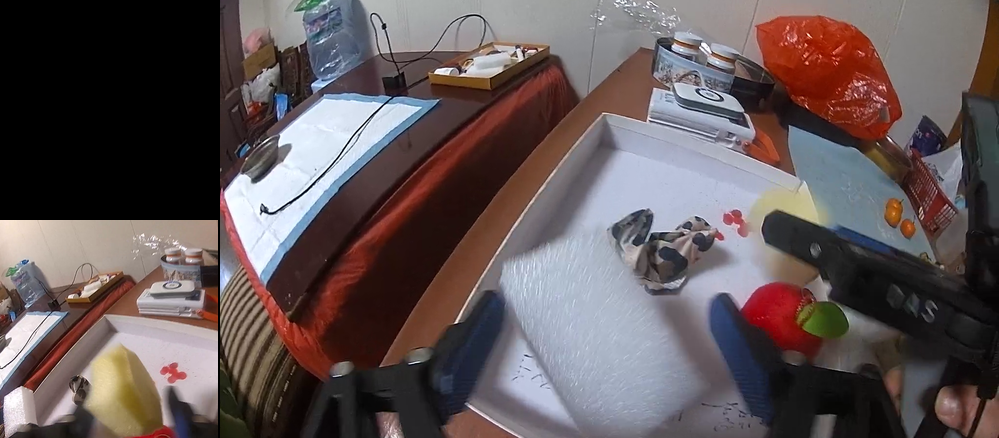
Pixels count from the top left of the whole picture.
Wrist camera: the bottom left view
From the look of it, the point at <146, 365> is 24.3 centimetres from the camera.
The point at <167, 296> is at a depth of 30.1 centimetres.
Measured from the camera, the point at <178, 294> is 28.8 centimetres away.
The estimated depth of the point at <208, 367> from the camera is 19.3 centimetres.
The point at <29, 241> is at a depth of 117.7 centimetres.
From the lens, the point at <47, 242> is about 105.4 centimetres away.
The camera sees the point at <192, 365> at a depth of 20.8 centimetres.
The 3D distance between the point at <208, 367> and the point at <192, 365> comes to 2.6 centimetres.
